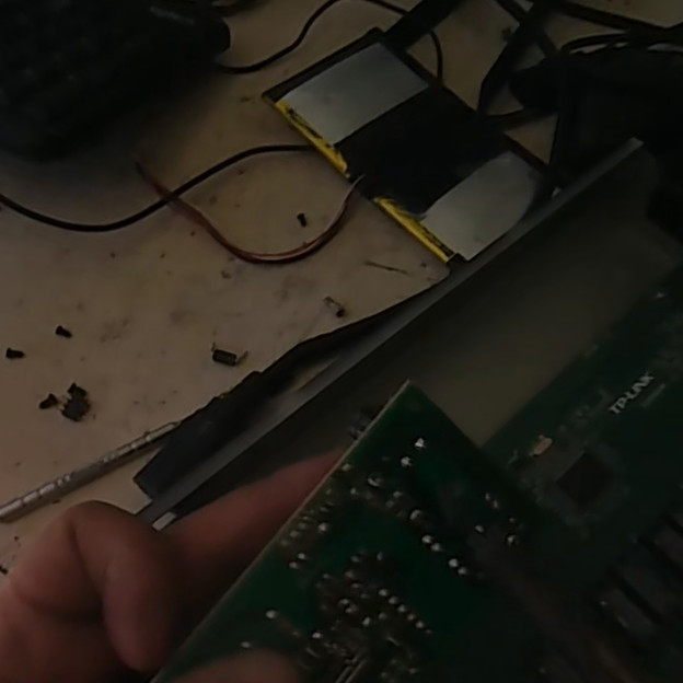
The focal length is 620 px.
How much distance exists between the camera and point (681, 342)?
26.6cm

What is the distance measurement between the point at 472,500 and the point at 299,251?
17.8cm

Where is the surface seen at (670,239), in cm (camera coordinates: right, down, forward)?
(15.7, -4.9, 29.4)

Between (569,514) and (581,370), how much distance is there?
0.062 meters

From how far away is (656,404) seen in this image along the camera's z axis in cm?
25.3

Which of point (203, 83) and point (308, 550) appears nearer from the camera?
point (308, 550)

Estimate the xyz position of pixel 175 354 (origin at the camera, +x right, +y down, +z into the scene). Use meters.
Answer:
(-0.072, 0.005, 0.267)

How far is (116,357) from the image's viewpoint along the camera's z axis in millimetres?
265

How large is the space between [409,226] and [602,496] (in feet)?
0.474

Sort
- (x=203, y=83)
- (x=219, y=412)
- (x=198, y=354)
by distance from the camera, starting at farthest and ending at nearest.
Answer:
1. (x=203, y=83)
2. (x=198, y=354)
3. (x=219, y=412)

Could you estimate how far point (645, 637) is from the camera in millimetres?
205

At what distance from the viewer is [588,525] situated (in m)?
0.229

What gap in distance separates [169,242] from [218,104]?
94 mm

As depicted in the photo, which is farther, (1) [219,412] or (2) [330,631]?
(1) [219,412]

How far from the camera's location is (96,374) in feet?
0.853

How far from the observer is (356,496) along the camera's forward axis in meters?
0.135

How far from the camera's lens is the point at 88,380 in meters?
0.258

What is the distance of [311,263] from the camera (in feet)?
0.959

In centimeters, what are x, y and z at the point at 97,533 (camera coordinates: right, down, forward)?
(-5.4, 4.3, 13.8)

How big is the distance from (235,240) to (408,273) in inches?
3.31

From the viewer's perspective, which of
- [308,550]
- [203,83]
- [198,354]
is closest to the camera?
[308,550]

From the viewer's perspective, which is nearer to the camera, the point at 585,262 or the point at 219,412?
the point at 219,412

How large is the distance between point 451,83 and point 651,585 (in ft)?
0.881
